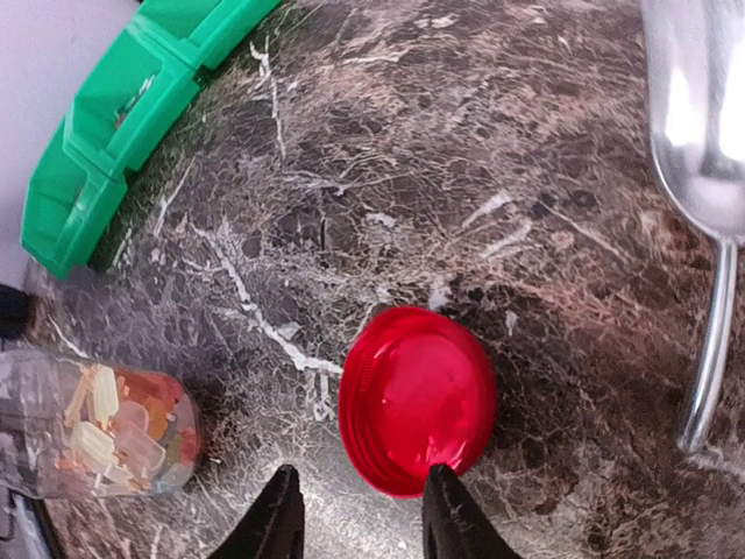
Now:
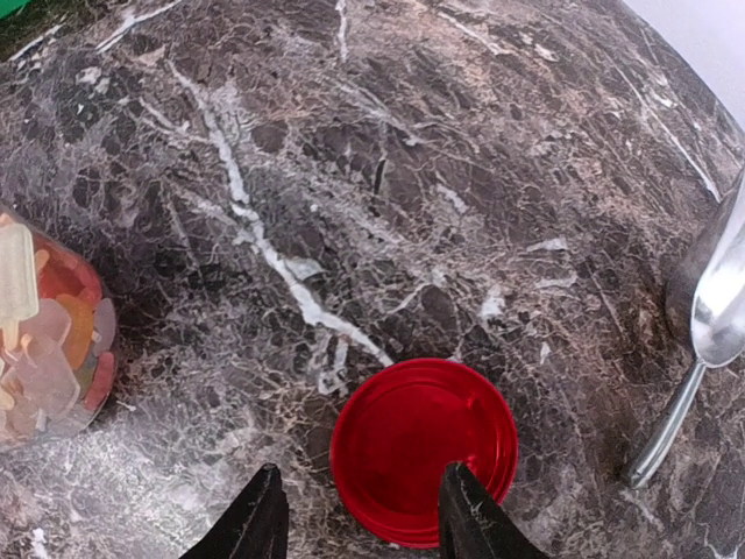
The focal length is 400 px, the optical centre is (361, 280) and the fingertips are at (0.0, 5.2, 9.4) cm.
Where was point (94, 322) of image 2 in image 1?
[173, 410]
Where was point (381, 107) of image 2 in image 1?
[314, 178]
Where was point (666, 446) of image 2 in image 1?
[711, 386]
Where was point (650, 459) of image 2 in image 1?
[696, 409]
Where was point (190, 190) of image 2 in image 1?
[219, 306]
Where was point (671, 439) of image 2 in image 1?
[716, 373]
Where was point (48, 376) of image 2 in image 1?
[137, 445]
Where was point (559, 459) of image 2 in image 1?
[567, 436]
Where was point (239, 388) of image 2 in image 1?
[269, 430]
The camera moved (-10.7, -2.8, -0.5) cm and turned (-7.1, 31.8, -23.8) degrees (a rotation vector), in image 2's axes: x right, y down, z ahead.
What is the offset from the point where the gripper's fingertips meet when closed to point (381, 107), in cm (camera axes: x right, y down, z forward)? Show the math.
In image 1: (314, 178)
Lens distortion: small
Corrected for the turn = (314, 178) rotated by (7.1, -31.8, 23.8) degrees = (120, 25)
Parallax in x = 120 - 381 = -261 px
Pixels from centre = 120 - 361 = -241 px
Depth = (focal length × move right - pixels from centre × move ahead) / parallax = (400 × (-10.7) - (-241) × (-0.5)) / (-261) = (-4280 - 120.5) / (-261) = -4400.5 / (-261) = 16.9 cm
Right of the camera ≈ 0.9 cm
Down from the camera ≈ -7.8 cm
Offset = (right, down, depth) - fingertips = (0.9, -7.8, 16.9) - (0.0, 5.2, 9.4) = (0.9, -13.0, 7.5) cm
Would closing now pinch that exact spot? no
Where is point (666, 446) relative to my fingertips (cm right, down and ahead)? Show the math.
In image 1: (711, 386)
Lens distortion: too large to triangulate
Depth by eye ≈ 12.8 cm
Right of the camera ≈ 13.3 cm
Down from the camera ≈ 7.2 cm
Offset = (right, down, depth) - fingertips = (13.3, 7.2, 12.8) - (0.0, 5.2, 9.4) = (13.3, 2.0, 3.4) cm
Would closing now pinch that exact spot? no
